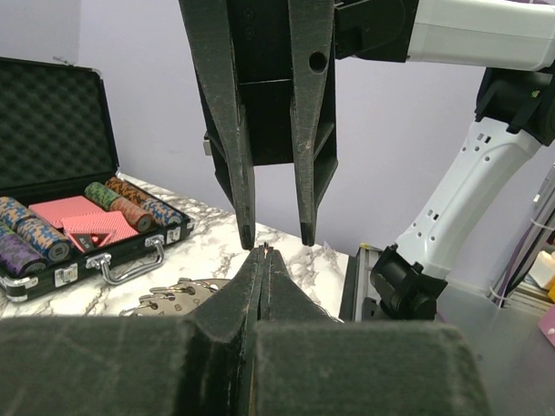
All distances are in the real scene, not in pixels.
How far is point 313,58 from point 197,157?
2.277 ft

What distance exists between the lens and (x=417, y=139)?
0.701m

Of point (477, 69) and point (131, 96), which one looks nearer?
point (477, 69)

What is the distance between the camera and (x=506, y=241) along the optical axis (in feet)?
2.318

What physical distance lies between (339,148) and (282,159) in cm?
55.2

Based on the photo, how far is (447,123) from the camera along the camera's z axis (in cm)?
67.9

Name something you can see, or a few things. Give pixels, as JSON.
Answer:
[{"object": "keyring", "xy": [165, 299]}]

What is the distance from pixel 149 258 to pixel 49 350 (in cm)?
56.8

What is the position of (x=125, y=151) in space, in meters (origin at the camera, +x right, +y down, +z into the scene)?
(-0.368, -0.137, 0.867)

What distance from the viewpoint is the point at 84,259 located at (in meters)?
0.464

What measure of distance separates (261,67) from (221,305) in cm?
13.4

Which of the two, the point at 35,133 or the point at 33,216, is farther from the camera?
the point at 35,133

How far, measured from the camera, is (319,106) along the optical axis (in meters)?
0.159

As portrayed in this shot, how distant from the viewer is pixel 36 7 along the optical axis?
68.8 cm

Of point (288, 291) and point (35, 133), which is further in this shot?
point (35, 133)

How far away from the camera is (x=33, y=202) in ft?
1.896

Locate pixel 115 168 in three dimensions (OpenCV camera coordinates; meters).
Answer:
(-0.328, -0.079, 0.723)

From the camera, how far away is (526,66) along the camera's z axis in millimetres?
341
